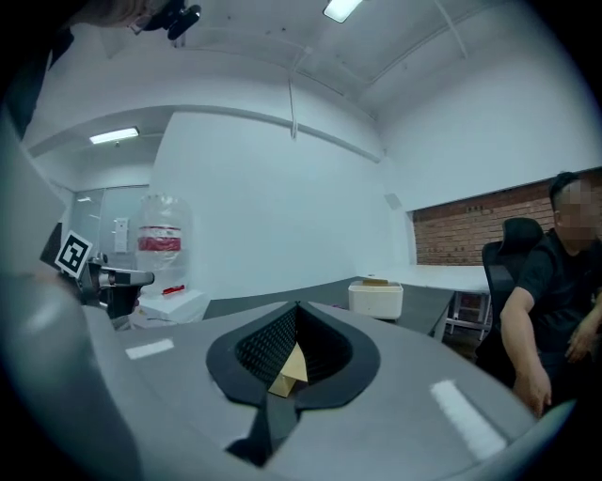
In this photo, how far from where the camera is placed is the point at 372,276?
3.760ft

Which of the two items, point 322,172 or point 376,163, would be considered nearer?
point 322,172

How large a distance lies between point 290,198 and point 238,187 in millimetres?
372

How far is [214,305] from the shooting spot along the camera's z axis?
0.655 meters

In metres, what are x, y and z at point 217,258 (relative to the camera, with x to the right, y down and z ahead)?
(-0.501, 0.125, 0.778)

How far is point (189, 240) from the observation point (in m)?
0.587

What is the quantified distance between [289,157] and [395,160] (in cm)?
149.2

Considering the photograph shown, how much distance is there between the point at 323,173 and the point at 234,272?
106.5 cm

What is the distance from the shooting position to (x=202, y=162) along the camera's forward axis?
768mm

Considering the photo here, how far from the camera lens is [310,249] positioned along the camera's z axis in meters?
1.062

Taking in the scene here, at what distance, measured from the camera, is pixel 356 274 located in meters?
1.251

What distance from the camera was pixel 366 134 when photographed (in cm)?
153.4

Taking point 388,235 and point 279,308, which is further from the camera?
point 388,235

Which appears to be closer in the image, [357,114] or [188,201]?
[188,201]

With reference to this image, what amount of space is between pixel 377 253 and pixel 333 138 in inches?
50.92

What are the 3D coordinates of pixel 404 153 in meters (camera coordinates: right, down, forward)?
(1.326, -1.082, 1.420)

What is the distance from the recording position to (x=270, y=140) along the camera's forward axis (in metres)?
0.996
